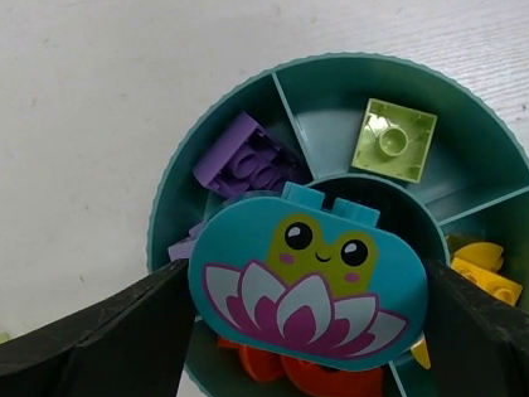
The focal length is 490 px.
Prompt: Distance the end effector must still advance to come level with the round teal dish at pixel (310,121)?
(a) 12.3 in
(b) 7.3 in
(c) 4.4 in
Response: (c)

Prompt: How far is it, along the gripper's heading, from the fingertips to the purple lego at pixel (246,161)?
(a) 1.2 in
(b) 2.5 in
Response: (b)

Prompt: Which way is the purple lego at pixel (246,161) from the gripper, left or right?
(a) right
(b) left
Response: (b)

